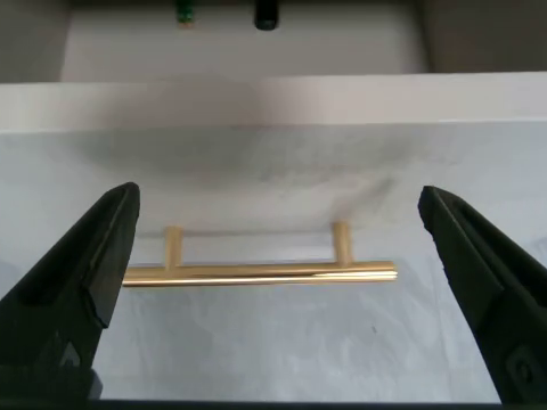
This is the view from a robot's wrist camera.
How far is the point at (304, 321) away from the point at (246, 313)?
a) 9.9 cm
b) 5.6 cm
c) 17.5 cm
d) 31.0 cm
a) 9.9 cm

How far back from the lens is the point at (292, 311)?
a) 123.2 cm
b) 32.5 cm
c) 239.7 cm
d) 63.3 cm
d) 63.3 cm

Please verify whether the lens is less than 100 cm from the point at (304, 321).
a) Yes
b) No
a) Yes

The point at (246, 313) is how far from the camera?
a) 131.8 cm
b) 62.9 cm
b) 62.9 cm

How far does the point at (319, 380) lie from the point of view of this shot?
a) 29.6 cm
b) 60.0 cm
b) 60.0 cm

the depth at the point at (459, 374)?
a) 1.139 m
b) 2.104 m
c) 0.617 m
c) 0.617 m

